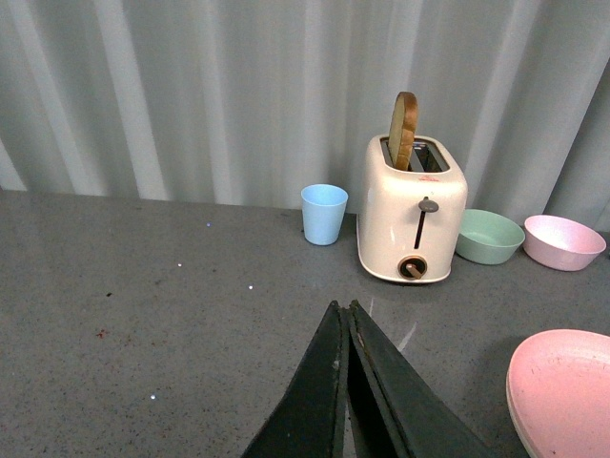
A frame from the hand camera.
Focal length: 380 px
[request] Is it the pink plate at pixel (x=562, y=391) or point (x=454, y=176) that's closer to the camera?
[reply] the pink plate at pixel (x=562, y=391)
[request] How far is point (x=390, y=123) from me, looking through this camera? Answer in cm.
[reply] about 64.8 cm
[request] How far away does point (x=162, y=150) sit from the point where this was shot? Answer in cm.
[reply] about 71.2 cm
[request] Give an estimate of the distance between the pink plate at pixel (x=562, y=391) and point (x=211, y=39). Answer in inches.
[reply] about 25.9 in
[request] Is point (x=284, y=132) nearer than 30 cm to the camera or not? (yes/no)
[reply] no
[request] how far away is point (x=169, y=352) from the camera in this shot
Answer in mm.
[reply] about 440 mm
